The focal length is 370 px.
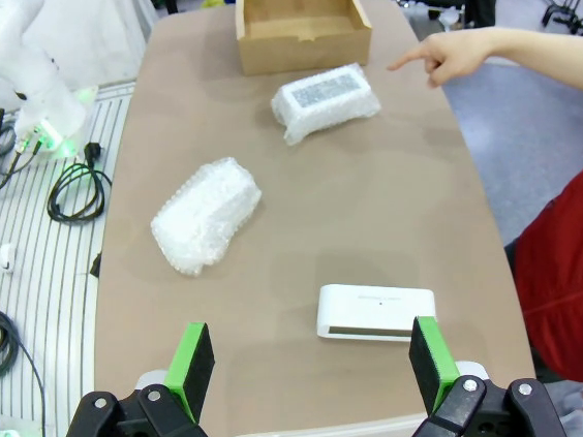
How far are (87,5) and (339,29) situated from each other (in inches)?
56.20

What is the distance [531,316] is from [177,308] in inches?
23.76

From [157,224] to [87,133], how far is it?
54.4 cm

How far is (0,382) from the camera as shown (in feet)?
1.764

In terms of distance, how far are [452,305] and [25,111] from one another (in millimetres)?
948

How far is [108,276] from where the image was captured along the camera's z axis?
1.655 feet

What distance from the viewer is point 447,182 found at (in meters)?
0.555

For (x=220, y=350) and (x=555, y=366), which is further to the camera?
(x=555, y=366)

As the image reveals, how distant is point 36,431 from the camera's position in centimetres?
49.2

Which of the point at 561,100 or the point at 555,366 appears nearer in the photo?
the point at 555,366

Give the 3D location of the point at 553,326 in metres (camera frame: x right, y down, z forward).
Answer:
(0.447, 0.186, 0.517)

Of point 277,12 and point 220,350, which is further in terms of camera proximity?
point 277,12

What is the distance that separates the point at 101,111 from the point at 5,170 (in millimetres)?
310

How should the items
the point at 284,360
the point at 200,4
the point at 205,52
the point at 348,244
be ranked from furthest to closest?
the point at 200,4, the point at 205,52, the point at 348,244, the point at 284,360

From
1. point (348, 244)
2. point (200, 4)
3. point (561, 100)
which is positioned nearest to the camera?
point (348, 244)

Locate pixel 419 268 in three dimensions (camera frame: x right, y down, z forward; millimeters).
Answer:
(174, 68, 493)

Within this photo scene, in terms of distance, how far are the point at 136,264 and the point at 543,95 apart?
2536mm

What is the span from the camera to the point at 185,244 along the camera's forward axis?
1.436ft

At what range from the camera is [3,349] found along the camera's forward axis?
55.9 centimetres

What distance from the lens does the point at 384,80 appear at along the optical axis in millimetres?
667

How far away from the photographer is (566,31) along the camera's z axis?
2.394 meters

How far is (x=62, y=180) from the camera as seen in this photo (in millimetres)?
735

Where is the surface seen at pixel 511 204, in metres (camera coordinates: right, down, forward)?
(1.056, -0.073, 1.608)
